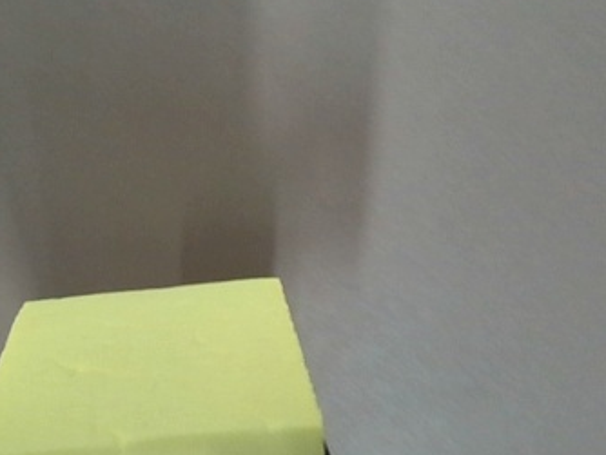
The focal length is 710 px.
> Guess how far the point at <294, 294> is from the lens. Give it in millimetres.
approximately 196 mm
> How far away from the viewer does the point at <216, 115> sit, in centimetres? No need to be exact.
approximately 18 cm
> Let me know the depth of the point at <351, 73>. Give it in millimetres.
approximately 182 mm
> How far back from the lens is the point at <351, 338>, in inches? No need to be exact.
approximately 8 in
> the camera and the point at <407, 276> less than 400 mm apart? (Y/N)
Y
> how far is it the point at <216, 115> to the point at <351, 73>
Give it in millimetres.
approximately 36 mm
